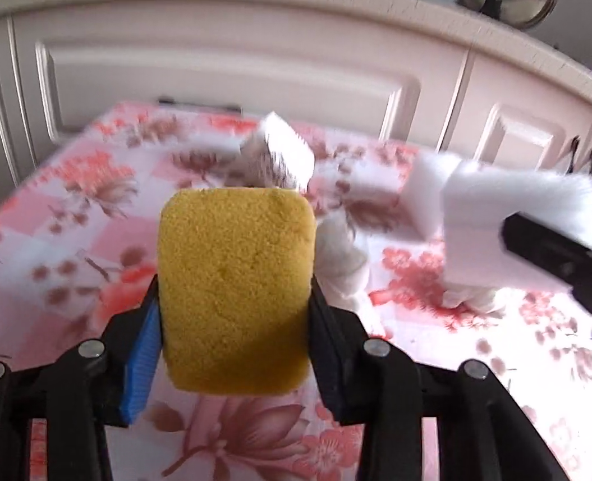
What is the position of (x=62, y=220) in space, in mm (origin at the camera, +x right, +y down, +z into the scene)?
(-194, -12, 241)

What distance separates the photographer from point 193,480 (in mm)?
135

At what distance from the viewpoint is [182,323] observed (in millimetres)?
98

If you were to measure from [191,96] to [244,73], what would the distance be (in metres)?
0.090

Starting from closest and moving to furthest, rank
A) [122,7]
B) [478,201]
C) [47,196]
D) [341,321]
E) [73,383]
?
[73,383] → [341,321] → [478,201] → [47,196] → [122,7]

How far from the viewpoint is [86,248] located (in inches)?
8.93

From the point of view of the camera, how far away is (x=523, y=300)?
0.262 meters

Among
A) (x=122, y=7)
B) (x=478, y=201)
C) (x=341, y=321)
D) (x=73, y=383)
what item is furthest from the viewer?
(x=122, y=7)

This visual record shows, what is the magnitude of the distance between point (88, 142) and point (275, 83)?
257mm

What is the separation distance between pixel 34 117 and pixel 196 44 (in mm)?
368

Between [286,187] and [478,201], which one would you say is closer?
[478,201]

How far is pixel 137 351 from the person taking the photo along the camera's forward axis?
0.249 ft

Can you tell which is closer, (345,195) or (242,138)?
(345,195)

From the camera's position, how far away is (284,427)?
16.6 centimetres

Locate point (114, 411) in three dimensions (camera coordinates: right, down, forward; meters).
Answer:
(-0.037, 0.039, 0.061)

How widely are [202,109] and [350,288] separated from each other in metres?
0.381

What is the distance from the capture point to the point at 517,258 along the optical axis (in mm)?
136

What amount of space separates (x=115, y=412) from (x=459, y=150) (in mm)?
537

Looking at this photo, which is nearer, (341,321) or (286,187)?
(341,321)

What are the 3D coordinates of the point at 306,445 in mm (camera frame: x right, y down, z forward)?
(10, 108, 160)

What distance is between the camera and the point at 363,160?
398mm

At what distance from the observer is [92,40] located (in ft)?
1.282

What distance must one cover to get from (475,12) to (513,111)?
37.6 cm
